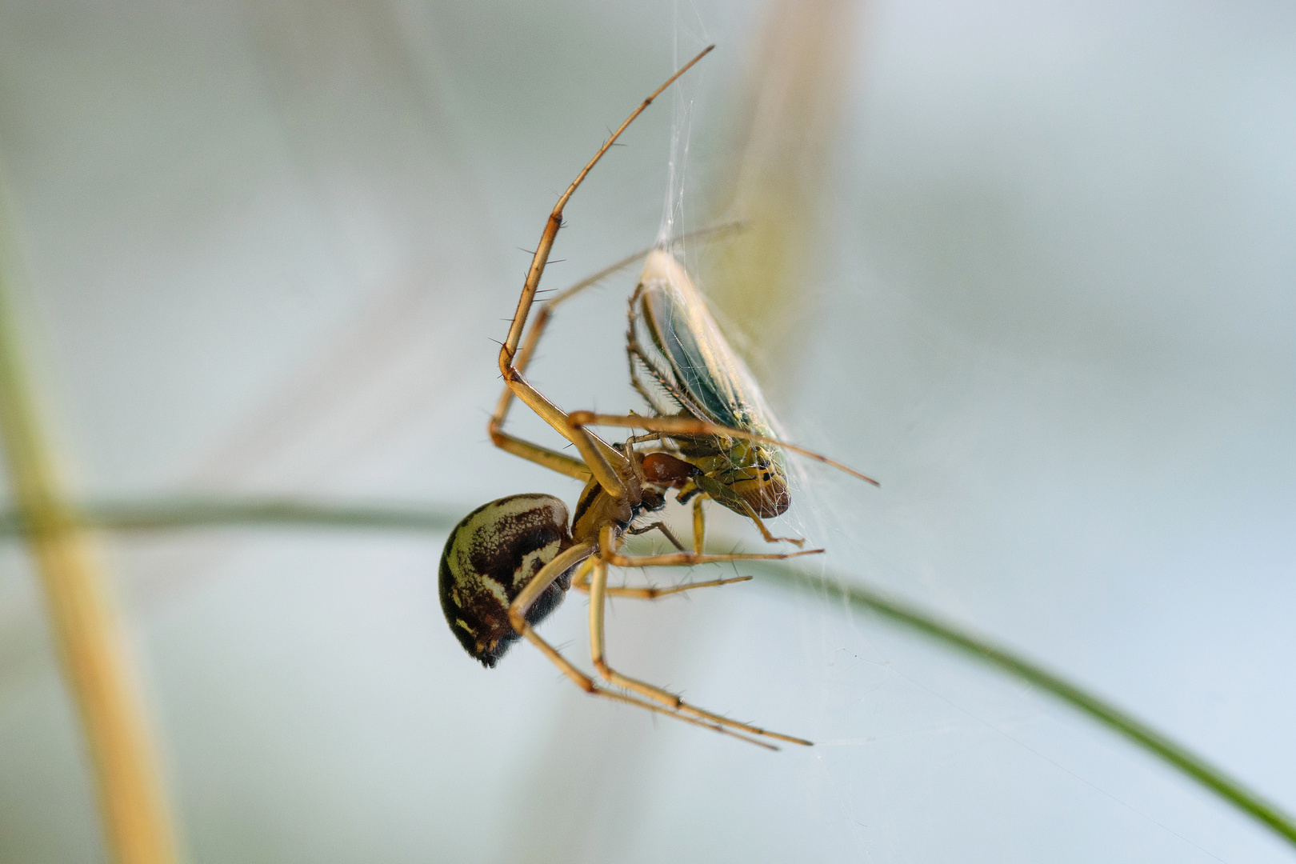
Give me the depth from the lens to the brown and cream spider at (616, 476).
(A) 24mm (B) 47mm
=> (A) 24mm
